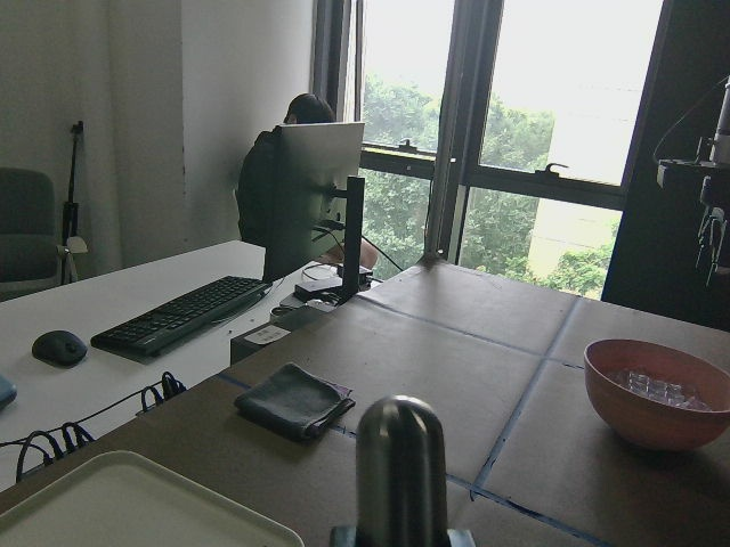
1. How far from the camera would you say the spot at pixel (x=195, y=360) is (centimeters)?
The spot at pixel (x=195, y=360) sits about 101.1 cm away.
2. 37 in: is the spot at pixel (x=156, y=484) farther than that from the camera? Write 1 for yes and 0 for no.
0
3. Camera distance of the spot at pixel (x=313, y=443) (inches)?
25.8 in from the camera.
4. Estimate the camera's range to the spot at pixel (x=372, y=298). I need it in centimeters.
Its depth is about 113.5 cm.
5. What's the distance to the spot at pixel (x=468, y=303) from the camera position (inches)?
It's roughly 45.6 in from the lens.
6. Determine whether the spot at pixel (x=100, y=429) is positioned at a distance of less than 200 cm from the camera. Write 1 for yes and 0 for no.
1
